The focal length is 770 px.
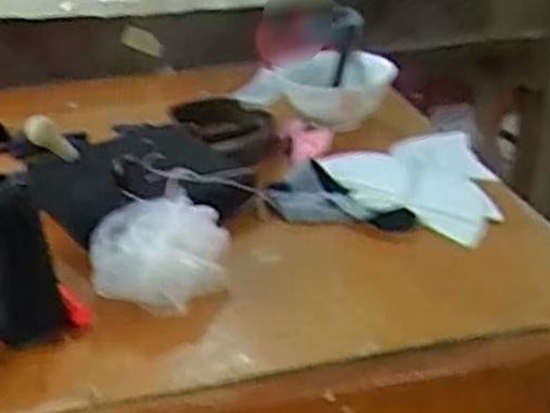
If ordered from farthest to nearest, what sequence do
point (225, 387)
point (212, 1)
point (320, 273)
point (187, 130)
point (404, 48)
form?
point (404, 48) > point (212, 1) > point (187, 130) > point (320, 273) > point (225, 387)

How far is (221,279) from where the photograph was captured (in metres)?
0.54

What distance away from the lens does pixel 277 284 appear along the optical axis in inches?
21.89

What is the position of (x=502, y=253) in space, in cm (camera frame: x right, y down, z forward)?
(17.3, 3.6, 58.8)

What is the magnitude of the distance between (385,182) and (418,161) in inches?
2.53

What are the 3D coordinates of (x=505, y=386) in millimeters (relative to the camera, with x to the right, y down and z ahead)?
(152, 119, 507)

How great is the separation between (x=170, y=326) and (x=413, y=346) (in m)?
0.16

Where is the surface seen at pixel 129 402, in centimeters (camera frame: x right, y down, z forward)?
(-8.6, 11.6, 45.2)

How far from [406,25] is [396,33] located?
0.76 inches

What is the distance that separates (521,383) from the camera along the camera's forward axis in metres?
0.51

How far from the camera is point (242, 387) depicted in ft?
1.51

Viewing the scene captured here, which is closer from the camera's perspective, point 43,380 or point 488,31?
point 43,380

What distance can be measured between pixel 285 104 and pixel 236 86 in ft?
0.34

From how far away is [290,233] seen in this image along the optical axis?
0.62 meters

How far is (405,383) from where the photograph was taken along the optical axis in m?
0.48

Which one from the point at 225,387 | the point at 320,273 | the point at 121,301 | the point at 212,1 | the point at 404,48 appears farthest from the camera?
the point at 404,48

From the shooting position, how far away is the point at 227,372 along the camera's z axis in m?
0.47

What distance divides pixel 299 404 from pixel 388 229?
0.20 m

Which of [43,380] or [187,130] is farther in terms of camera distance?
[187,130]

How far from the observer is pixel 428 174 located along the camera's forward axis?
2.327 feet

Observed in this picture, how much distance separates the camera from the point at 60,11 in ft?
3.08

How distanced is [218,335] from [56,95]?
0.49m

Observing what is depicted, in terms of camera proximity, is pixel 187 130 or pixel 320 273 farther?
pixel 187 130
